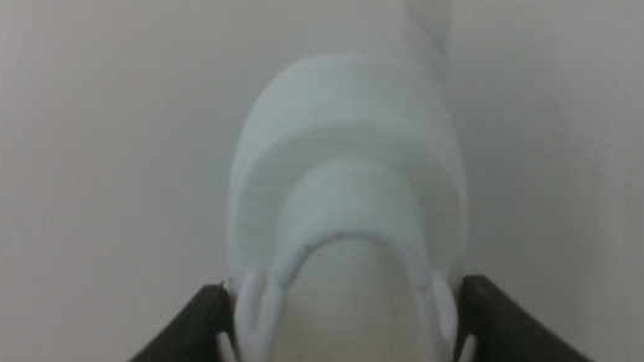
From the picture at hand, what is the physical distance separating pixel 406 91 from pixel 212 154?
0.059 meters

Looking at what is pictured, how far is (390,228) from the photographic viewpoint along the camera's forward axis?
0.117m

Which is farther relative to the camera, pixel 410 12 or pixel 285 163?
pixel 410 12

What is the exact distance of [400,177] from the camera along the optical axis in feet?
0.439

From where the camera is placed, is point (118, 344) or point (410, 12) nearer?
point (410, 12)

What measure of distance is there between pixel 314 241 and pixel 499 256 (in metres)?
0.089

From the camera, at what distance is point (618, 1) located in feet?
0.494

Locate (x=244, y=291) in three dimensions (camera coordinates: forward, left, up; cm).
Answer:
(12.2, 1.7, -2.4)

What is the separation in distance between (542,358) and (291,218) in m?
0.058

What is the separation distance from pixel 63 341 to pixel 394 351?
0.414ft

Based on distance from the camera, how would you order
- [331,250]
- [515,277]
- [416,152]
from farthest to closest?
[515,277], [416,152], [331,250]

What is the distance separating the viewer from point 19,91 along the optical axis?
0.160 m

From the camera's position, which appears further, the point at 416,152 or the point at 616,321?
the point at 616,321

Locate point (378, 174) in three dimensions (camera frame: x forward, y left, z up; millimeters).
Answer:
(128, -13, 2)

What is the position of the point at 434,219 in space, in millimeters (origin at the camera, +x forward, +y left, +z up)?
(144, -29, -10)

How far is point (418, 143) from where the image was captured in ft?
0.467

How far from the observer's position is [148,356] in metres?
0.088

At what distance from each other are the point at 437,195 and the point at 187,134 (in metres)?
0.073

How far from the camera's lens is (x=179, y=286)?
0.181 m

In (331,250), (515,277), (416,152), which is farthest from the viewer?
(515,277)

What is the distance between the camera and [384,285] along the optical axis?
0.117m

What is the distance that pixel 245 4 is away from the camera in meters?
0.150

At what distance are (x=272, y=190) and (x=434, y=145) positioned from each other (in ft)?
0.149
